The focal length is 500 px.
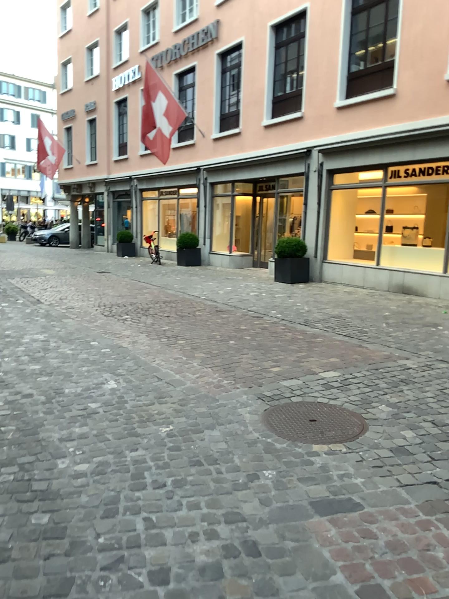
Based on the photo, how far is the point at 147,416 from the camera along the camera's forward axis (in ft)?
11.4

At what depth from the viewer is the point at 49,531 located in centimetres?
213

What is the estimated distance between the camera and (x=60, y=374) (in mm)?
4297

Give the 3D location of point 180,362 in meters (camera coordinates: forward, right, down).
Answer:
(4.82, -0.42, 0.68)

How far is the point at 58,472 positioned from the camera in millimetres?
2631

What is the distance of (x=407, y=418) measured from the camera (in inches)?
137

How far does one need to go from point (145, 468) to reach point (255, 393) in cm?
147

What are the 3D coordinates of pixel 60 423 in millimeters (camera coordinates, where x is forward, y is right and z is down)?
(3271, -1073, 861)

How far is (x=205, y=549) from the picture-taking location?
2.06 m

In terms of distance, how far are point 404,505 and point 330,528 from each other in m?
0.45

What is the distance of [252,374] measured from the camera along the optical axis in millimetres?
4500

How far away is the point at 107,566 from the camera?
6.35 ft

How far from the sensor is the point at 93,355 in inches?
194

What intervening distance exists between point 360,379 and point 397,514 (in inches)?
81.2

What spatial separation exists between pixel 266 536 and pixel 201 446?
92 centimetres

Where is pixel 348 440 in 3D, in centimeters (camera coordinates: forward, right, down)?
(315, 79, 93)

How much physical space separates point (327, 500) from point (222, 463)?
2.11 feet
